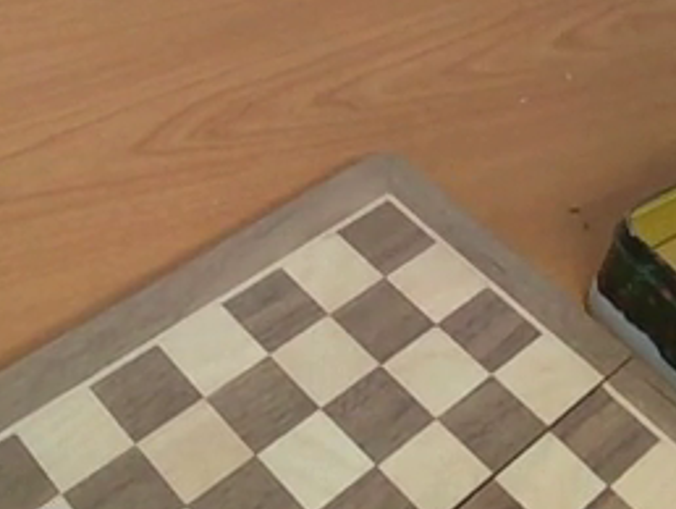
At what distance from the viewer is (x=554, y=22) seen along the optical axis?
1.900ft

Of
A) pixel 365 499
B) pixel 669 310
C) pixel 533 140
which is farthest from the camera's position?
pixel 533 140

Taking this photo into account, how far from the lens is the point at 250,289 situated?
41.1cm

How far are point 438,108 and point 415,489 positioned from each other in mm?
225

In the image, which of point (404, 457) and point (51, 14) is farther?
point (51, 14)

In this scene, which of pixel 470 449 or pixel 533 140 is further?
pixel 533 140

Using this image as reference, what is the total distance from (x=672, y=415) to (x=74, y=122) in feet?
0.97

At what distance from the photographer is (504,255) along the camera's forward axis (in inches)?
17.16

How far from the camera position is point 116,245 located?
44.5 cm

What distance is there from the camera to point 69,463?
35.5 cm

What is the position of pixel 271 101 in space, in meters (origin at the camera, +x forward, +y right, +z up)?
(0.513, -0.034, 0.077)

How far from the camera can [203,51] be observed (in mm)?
530

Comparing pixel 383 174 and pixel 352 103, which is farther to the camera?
pixel 352 103

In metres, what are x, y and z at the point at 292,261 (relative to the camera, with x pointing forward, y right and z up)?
(0.422, -0.019, -0.002)

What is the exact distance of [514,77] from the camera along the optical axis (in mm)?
546

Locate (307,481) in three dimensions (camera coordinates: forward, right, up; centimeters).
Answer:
(36.1, -1.1, -7.9)

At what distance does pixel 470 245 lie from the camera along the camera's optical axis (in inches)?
17.21

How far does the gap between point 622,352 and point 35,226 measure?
253 mm

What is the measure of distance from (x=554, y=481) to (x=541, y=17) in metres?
0.30

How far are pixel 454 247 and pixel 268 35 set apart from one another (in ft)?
0.59

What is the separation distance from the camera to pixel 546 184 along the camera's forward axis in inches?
19.64

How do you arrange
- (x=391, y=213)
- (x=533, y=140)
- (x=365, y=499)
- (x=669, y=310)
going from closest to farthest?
(x=365, y=499), (x=669, y=310), (x=391, y=213), (x=533, y=140)

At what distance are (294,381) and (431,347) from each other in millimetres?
56
